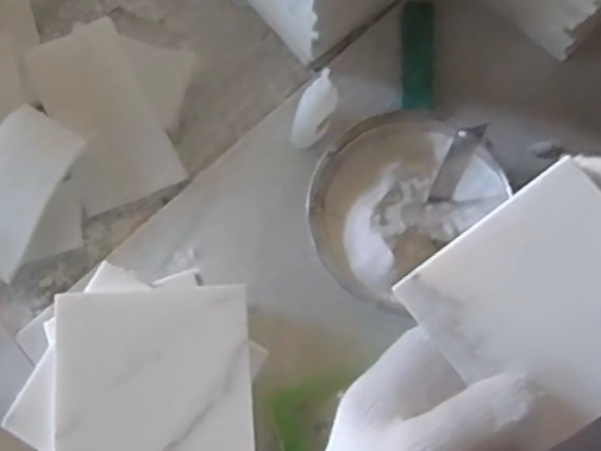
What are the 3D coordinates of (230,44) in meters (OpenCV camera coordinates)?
(-0.059, -0.152, 0.595)

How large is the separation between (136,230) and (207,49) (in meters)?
0.166

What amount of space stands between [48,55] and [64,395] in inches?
12.21

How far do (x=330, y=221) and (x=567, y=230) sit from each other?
0.712ft

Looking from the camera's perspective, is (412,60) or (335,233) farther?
(412,60)

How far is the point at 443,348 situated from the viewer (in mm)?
343

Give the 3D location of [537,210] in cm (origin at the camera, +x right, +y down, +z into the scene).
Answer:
(10.6, -0.7, 33.2)

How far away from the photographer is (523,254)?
0.333 m

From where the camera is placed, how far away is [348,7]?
54.8 centimetres

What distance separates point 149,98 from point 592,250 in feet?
1.171

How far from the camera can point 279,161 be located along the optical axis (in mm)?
567

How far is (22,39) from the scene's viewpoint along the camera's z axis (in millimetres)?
573

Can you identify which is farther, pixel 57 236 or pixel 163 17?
pixel 163 17

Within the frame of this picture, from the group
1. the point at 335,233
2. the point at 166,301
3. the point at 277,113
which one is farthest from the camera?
the point at 277,113

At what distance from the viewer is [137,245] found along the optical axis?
21.42 inches

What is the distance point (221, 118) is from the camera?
58.5 cm

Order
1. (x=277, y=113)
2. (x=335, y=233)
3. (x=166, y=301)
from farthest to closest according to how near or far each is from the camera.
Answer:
(x=277, y=113), (x=335, y=233), (x=166, y=301)

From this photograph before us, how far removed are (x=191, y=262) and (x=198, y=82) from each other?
155 mm

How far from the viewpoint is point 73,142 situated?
1.802 ft

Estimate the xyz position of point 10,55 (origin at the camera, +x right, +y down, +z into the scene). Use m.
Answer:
(-0.238, -0.140, 0.566)

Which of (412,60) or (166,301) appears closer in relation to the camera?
(166,301)

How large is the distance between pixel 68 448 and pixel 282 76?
353 mm

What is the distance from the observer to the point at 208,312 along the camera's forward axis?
1.202 feet
